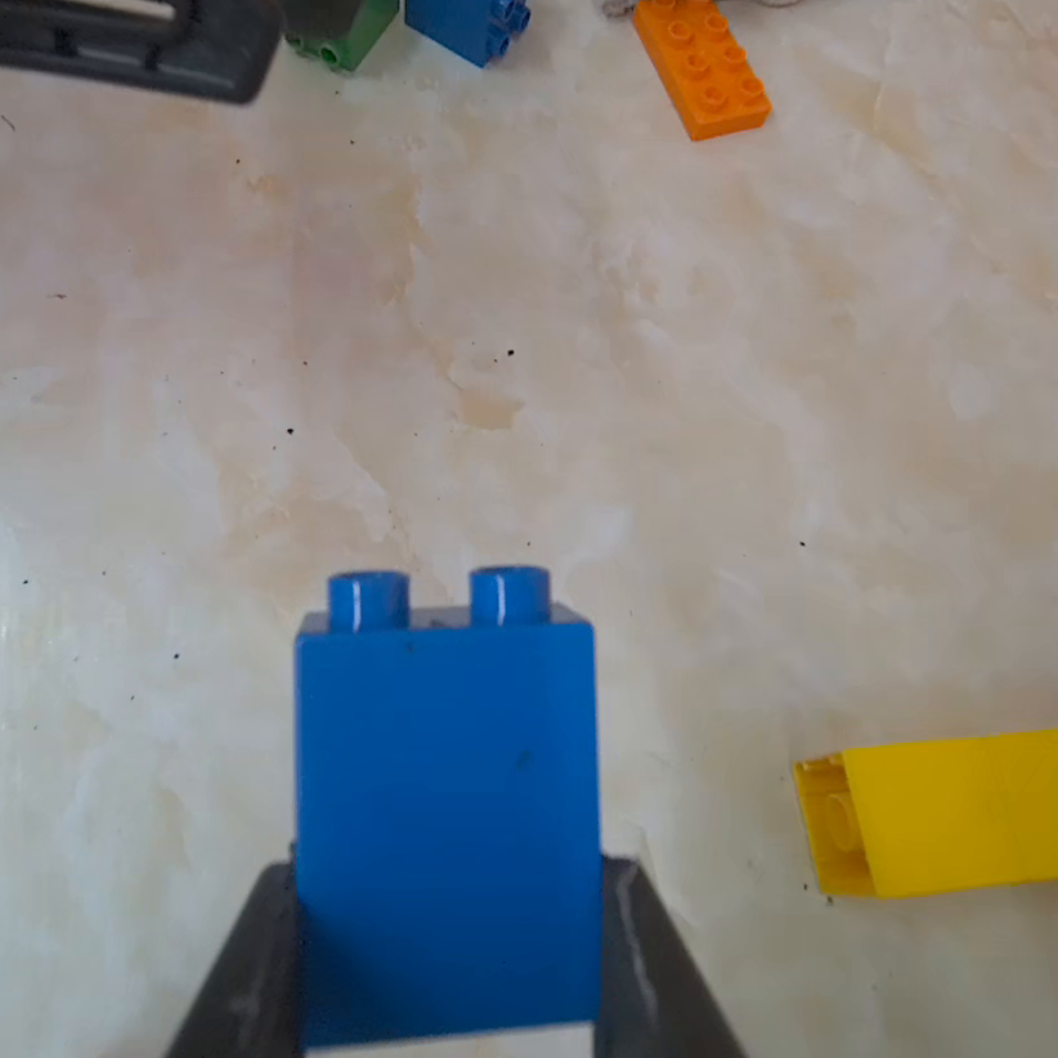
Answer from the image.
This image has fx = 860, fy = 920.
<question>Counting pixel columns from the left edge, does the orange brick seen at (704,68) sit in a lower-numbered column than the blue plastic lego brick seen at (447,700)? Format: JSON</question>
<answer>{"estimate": "no"}</answer>
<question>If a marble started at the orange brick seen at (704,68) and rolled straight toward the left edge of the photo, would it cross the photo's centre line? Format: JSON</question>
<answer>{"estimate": "yes"}</answer>
